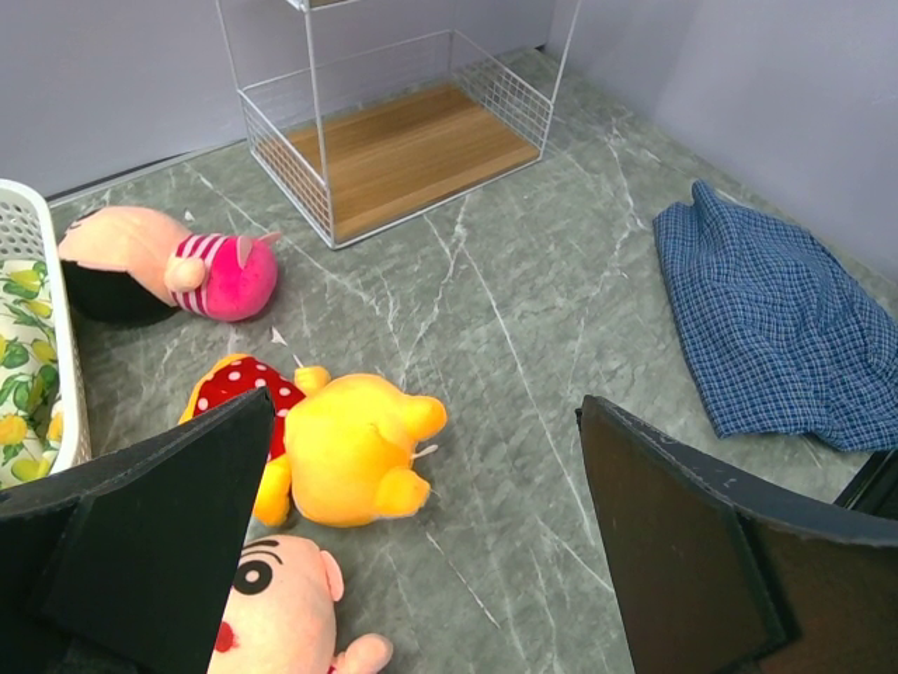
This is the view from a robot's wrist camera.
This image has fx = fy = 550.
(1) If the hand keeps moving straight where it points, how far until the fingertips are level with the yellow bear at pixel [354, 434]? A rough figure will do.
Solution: 10 cm.
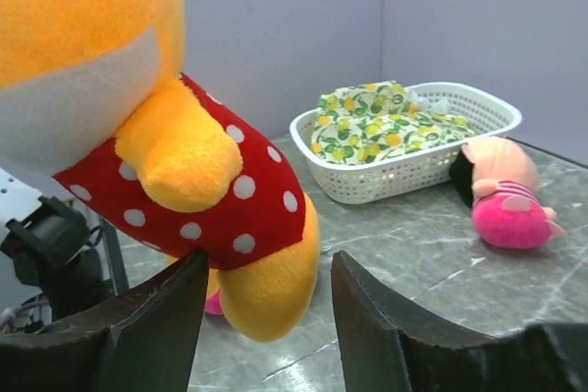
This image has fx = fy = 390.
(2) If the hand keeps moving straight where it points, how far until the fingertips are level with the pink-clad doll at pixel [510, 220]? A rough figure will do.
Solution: 21 cm.
